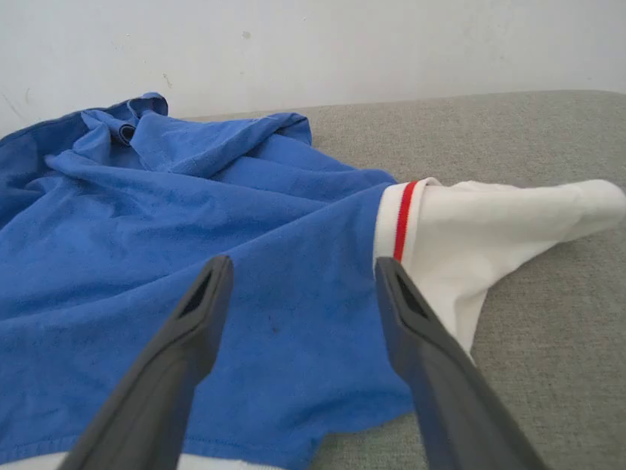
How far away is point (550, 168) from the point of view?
0.270 meters

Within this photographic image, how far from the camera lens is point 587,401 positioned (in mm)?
159

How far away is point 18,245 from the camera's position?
9.49 inches

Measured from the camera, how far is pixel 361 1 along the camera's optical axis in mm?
413

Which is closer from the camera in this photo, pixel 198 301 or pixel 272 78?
pixel 198 301

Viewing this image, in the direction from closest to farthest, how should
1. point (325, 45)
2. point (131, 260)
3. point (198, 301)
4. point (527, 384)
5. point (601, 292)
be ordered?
1. point (198, 301)
2. point (527, 384)
3. point (601, 292)
4. point (131, 260)
5. point (325, 45)

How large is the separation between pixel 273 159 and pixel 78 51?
398 mm

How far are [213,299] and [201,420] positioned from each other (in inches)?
3.88

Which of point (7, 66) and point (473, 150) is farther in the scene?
point (7, 66)

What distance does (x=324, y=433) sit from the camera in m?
0.156

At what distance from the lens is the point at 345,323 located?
0.589 feet

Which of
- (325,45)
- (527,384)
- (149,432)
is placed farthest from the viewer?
(325,45)

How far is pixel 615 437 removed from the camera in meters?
0.150

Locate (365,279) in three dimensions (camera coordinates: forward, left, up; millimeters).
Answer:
(183, -25, -21)

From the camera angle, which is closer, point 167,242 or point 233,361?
point 233,361

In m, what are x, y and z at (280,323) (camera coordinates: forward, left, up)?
(0.180, 0.016, -0.042)

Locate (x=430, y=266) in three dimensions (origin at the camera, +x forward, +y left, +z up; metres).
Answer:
(0.188, -0.058, -0.015)

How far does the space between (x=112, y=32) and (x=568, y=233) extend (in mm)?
537

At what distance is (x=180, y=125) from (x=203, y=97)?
0.212 metres

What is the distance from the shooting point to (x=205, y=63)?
47.8 cm

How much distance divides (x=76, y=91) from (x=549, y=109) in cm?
59.5

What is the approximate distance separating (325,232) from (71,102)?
1.782ft

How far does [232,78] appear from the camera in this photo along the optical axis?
491 mm
